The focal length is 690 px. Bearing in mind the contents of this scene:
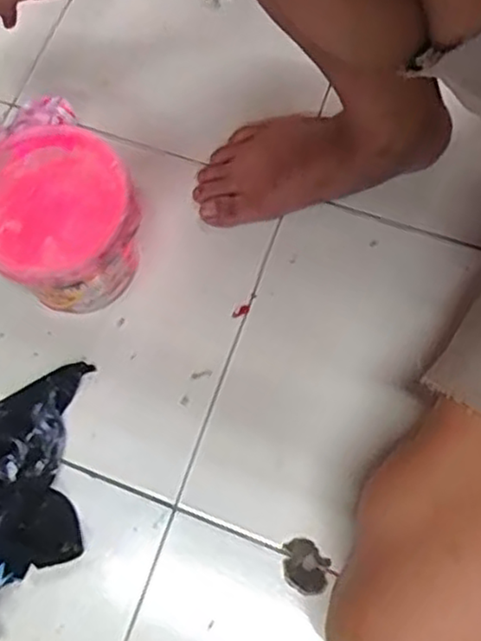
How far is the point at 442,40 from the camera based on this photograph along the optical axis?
0.376 metres

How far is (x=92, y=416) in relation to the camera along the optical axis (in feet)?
1.916

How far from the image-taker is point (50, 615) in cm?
54.7

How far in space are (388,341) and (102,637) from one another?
0.328 m

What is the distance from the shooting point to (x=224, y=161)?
0.646 metres

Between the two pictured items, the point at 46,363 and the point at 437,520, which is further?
the point at 46,363

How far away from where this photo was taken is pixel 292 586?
0.551 meters

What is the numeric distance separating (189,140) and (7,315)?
0.250 m

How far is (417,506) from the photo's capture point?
0.421 m

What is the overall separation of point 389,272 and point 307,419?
0.499 ft

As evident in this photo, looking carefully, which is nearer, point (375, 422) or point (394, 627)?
point (394, 627)

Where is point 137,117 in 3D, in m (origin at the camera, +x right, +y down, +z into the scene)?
(-0.106, -0.209, 0.688)

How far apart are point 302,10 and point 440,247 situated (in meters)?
0.330

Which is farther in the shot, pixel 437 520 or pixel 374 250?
pixel 374 250

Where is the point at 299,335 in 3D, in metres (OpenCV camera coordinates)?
(0.051, 0.012, 0.615)

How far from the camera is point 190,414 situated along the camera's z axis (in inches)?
23.12

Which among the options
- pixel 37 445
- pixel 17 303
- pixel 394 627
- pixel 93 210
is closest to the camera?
pixel 394 627

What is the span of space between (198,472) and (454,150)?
1.229ft

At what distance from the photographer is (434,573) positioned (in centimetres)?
40.2

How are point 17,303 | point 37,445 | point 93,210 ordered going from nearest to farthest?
point 93,210, point 37,445, point 17,303

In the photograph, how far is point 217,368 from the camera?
1.969 feet

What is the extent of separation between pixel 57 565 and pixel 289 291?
29.3 cm

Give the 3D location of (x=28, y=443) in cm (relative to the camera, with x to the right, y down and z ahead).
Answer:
(-17.1, 9.8, 56.0)
